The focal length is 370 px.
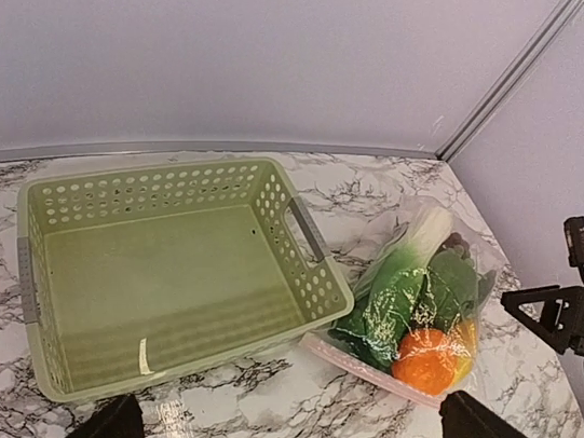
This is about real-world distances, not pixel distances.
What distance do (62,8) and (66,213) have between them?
0.229 m

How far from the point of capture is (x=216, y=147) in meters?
0.537

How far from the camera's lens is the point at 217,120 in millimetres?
532

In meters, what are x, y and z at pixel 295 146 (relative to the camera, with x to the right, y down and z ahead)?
(0.006, -0.123, 0.609)

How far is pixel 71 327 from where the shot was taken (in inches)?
11.91

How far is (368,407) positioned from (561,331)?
0.228 metres

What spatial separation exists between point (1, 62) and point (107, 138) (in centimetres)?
19.4

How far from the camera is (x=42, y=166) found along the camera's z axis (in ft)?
1.291

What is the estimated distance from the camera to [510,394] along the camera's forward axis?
46.6 cm

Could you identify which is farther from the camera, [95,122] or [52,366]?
[95,122]

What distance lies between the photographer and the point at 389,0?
0.445 m

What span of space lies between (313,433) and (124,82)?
472mm

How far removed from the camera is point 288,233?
421 millimetres

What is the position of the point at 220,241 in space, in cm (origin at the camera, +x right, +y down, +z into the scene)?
(-8.6, 2.7, 43.5)

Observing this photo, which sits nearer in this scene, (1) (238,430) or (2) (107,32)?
(1) (238,430)

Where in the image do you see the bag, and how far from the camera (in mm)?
(411, 309), 382 mm

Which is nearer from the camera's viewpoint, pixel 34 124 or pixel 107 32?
pixel 107 32

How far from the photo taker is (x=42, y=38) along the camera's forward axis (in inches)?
12.36
